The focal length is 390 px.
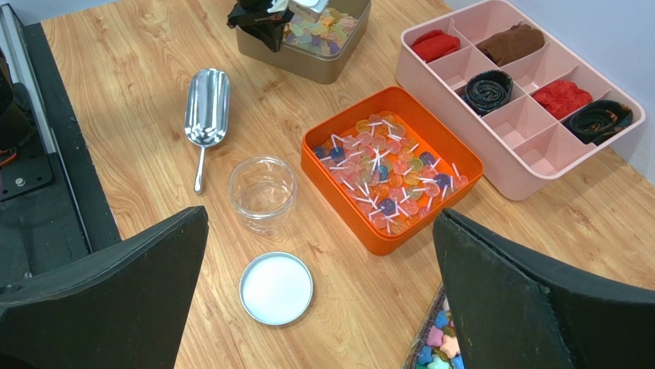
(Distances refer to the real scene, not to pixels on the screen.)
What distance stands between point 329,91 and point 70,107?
0.405m

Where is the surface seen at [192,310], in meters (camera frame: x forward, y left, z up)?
(0.449, 0.155, -0.144)

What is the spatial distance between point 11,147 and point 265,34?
0.374 metres

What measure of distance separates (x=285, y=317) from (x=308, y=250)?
0.086m

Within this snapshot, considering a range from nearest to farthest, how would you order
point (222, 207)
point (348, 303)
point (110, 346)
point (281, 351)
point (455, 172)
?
point (110, 346) < point (281, 351) < point (348, 303) < point (222, 207) < point (455, 172)

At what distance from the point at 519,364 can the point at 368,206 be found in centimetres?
44.4

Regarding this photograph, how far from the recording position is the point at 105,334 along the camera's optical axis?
8.1 cm

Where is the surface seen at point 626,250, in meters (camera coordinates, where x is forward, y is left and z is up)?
(0.539, -0.408, -0.090)

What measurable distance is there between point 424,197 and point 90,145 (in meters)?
0.477

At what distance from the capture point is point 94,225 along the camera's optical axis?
19.52 inches

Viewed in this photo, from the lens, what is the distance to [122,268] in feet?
0.291

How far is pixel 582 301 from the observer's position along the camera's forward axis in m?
0.066

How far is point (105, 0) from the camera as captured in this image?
736mm

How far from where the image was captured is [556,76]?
25.02 inches

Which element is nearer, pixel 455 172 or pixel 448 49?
pixel 455 172

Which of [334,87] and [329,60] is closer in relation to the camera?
[329,60]

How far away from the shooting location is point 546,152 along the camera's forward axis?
0.586 m

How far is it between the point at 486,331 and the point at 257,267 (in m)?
0.399

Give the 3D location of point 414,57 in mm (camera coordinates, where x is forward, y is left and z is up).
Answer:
(581, -130, 189)

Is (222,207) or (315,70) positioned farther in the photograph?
(315,70)

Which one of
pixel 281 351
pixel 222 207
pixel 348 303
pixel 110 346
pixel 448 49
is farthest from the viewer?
pixel 448 49

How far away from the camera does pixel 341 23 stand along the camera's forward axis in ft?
2.301

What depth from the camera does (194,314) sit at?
0.447 meters
